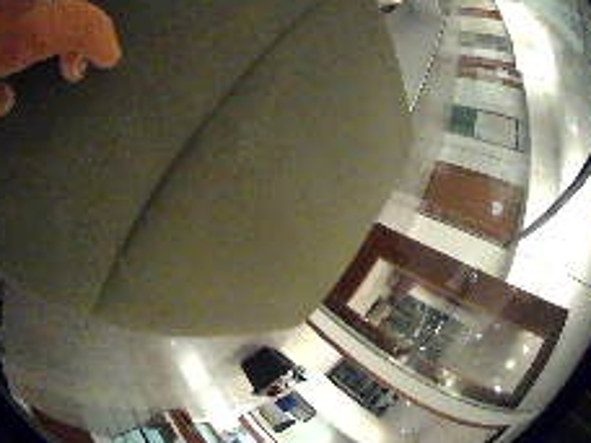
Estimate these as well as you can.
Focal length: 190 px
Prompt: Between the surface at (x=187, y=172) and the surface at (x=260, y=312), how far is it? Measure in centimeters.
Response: 32.2 cm.

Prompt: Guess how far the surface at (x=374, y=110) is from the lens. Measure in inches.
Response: 13.6 in.

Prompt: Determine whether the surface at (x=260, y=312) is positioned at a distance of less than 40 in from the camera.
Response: Yes.

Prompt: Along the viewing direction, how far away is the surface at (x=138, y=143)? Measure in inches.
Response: 5.0 in.

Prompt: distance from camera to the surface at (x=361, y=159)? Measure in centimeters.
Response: 38.4 cm.

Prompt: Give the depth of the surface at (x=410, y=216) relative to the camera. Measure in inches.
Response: 74.4 in.

